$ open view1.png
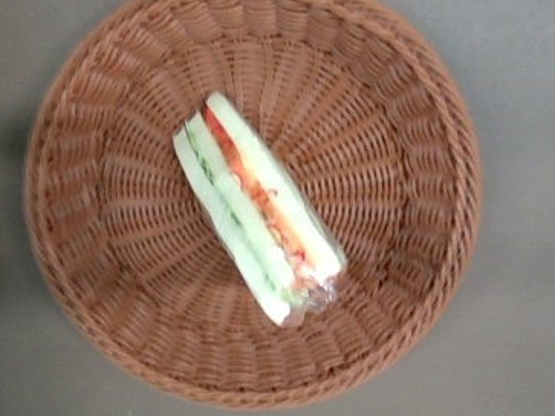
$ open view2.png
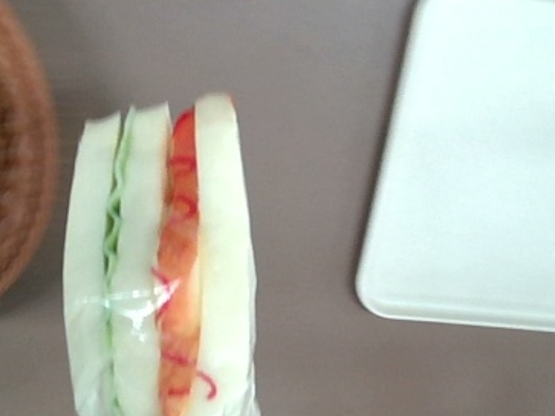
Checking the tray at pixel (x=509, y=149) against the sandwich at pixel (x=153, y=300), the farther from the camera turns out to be the tray.
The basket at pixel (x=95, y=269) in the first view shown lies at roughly 0.417 m from the camera.
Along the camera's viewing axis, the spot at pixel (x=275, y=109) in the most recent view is 0.437 m out.
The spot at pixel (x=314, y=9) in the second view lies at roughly 0.420 m from the camera.
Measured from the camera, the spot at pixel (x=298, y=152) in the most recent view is 0.449 m away.
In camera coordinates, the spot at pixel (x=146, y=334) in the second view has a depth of 0.130 m.
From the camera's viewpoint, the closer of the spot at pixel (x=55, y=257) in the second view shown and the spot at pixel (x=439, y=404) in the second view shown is the spot at pixel (x=55, y=257) in the second view shown.
